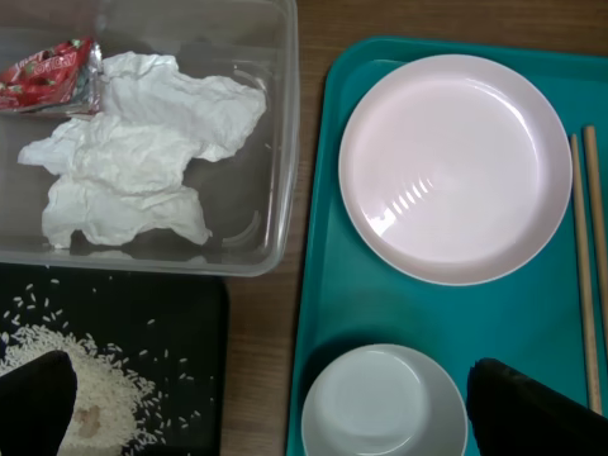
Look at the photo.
i need the depth for the spot at pixel column 552, row 357
Give it in metres.

approximately 0.361 m

Need depth of the spot at pixel column 526, row 336 from the camera. Give it in metres.

approximately 0.360 m

distance the spot at pixel column 552, row 357 and the spot at pixel column 571, row 313
Give it in metres.

approximately 0.041 m

Work out how far the spot at pixel column 571, row 313 is from the camera's viewpoint. Give it in metres.

approximately 0.363 m

For this image, determine the depth of the spot at pixel column 237, row 259. Give it in metres.

approximately 0.341 m

Guess how far the spot at pixel column 597, row 373 is from the lens. Give it in metres.

approximately 0.359 m

Quick sanity check: the spot at pixel column 205, row 351 more than 0.7 m out from the camera?

no

